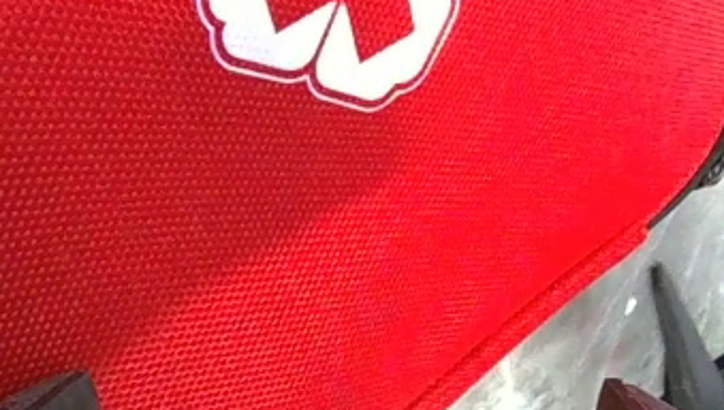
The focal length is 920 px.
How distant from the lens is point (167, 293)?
0.156m

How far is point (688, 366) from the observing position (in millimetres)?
313

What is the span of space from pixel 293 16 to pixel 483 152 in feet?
0.200

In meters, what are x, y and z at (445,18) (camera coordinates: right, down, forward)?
(0.016, -0.035, 0.179)

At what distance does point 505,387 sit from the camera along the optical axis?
1.304ft

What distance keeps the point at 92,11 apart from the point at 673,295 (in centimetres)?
24.4

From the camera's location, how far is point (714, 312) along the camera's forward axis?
1.670 feet

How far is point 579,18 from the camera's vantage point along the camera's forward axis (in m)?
0.206

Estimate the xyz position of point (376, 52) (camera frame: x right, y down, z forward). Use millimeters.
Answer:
(3, -27, 171)

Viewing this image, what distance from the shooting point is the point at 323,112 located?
6.58 inches

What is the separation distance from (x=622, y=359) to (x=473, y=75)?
1.011 ft

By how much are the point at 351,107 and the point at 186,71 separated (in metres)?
0.035

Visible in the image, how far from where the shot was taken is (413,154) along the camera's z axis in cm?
18.6

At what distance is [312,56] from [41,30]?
0.048m

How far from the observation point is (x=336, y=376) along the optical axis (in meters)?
0.192

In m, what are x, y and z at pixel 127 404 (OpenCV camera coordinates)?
(-0.040, 0.034, 0.157)

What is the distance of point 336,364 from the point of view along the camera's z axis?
19.1 centimetres
